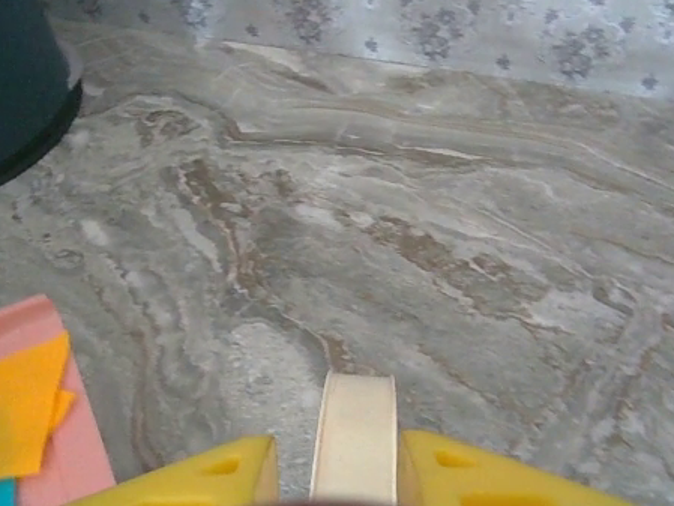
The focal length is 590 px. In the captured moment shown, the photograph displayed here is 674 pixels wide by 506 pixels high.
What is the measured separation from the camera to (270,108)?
49.0 cm

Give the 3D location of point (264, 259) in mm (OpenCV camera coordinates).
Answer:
(-48, 4, 388)

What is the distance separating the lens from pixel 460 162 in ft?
1.438

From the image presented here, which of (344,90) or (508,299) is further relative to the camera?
(344,90)

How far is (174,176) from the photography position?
443 millimetres

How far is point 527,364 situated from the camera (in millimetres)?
332

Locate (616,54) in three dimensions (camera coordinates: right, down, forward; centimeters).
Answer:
(22.2, -15.8, 46.2)

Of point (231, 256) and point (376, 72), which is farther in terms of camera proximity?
point (376, 72)

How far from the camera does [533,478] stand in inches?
2.91

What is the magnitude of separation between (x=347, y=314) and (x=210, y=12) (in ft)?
1.138

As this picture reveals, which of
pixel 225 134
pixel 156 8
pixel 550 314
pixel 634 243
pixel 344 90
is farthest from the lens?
pixel 156 8

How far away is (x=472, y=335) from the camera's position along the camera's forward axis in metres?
0.345

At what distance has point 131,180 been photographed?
0.441 m

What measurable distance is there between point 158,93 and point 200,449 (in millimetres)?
328

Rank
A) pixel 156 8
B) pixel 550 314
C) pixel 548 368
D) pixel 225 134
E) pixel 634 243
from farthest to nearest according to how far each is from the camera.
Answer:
pixel 156 8 → pixel 225 134 → pixel 634 243 → pixel 550 314 → pixel 548 368

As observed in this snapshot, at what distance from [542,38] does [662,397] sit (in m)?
0.294

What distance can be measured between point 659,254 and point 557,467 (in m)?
0.166

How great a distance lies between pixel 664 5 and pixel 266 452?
47.2cm

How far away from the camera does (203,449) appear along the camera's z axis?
0.308m

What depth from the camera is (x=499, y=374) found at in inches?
12.95

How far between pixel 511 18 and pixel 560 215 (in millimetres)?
175

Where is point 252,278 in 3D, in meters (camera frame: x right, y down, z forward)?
(-0.054, 0.016, 0.378)
